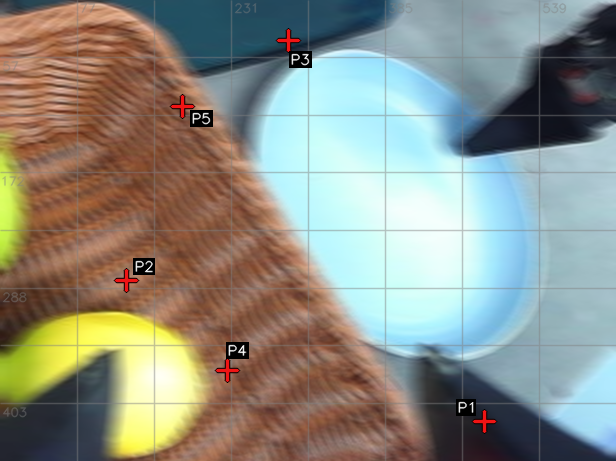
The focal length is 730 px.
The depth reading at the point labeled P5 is 34.1 cm.
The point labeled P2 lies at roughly 34.2 cm from the camera.
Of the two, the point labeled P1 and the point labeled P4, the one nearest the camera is the point labeled P1.
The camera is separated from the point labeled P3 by 46.6 cm.
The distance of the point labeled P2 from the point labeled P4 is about 6.5 cm.
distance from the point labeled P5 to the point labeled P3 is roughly 14.7 cm
